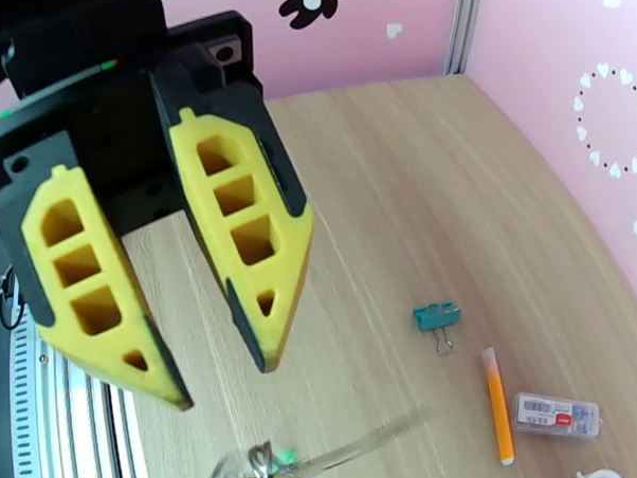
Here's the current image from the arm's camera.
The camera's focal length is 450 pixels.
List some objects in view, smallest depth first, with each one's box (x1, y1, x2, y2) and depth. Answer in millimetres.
1. clear plastic box: [512, 392, 602, 439]; 393 mm
2. orange marker: [483, 348, 515, 465]; 407 mm
3. teal binder clip: [413, 301, 461, 355]; 473 mm

